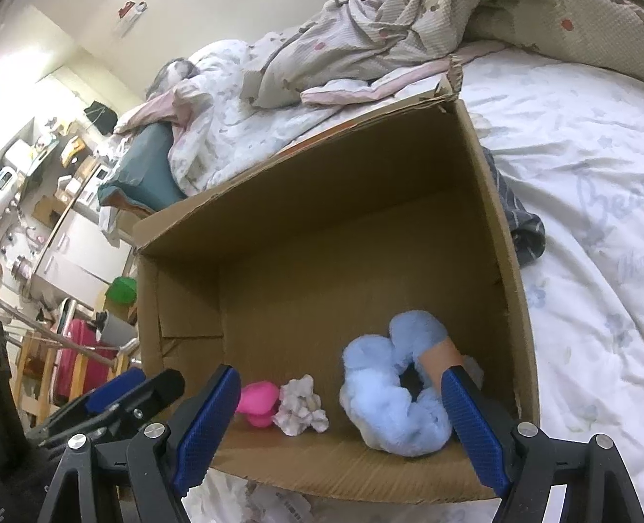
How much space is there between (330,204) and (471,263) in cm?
11.2

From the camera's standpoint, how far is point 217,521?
0.703ft

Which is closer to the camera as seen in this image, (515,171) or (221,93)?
(515,171)

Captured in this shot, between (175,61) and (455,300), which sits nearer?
(455,300)

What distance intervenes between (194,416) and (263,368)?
8.02 inches

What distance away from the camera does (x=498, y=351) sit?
0.169 m

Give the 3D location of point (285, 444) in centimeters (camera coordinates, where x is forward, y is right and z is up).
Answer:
(19.8, -3.1, -14.1)

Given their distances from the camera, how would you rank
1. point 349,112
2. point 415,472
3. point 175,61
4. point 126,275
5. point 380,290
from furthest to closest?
point 126,275, point 175,61, point 349,112, point 380,290, point 415,472

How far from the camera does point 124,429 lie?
10.5cm

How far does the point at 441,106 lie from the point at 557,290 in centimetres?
17.1

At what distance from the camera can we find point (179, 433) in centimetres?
6.8

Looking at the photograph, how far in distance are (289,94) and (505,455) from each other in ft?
2.509

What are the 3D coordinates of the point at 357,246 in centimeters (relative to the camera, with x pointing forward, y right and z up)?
(24.2, 2.9, 1.2)

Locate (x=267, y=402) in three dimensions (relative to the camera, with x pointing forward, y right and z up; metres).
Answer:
(0.229, -0.048, -0.118)

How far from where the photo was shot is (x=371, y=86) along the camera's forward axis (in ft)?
1.735

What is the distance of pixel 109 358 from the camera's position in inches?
52.00

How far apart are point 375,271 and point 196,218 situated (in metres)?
0.144

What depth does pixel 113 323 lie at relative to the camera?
4.865 feet

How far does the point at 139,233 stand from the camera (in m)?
0.254

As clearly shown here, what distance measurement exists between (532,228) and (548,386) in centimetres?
12.2

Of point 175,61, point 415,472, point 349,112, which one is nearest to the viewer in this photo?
point 415,472

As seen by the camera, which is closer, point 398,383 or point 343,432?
point 398,383

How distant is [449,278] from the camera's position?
199 mm
